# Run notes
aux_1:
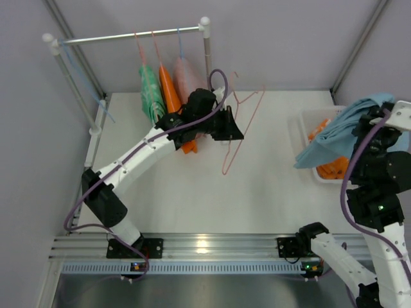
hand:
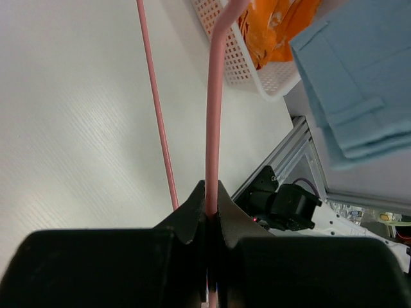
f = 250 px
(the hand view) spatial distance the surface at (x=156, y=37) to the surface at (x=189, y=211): 393 millimetres.
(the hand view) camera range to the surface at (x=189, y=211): 97 millimetres.
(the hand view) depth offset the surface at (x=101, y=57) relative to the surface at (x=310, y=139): -386 millimetres.
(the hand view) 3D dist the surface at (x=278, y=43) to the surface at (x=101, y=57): 381 millimetres.
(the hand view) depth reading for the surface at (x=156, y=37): 415 millimetres.
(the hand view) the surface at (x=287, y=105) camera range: 731 millimetres.
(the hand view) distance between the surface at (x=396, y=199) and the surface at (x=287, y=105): 404 millimetres.
